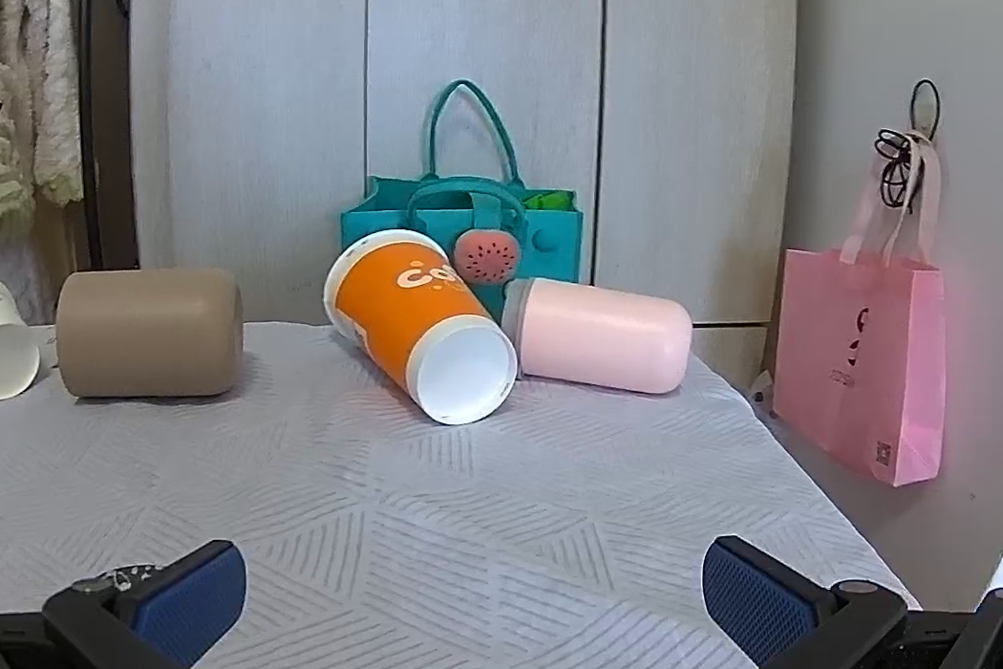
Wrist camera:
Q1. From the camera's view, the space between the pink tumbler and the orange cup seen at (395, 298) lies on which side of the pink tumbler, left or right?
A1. left

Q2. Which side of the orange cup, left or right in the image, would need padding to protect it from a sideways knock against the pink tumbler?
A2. right

